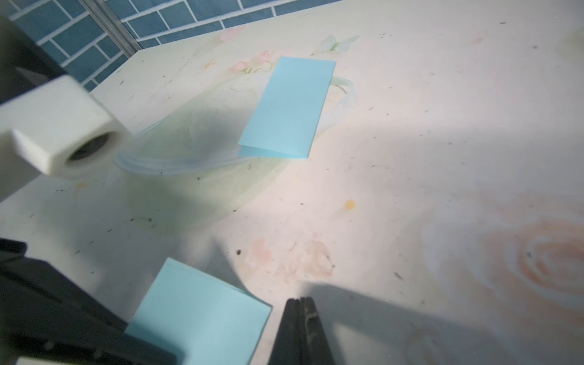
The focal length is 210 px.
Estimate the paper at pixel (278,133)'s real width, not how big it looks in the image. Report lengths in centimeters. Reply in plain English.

The paper at pixel (278,133) is roughly 5.6 centimeters across.

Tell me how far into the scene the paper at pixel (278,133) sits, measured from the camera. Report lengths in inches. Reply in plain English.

The camera sees the paper at pixel (278,133) at a depth of 6.5 inches.

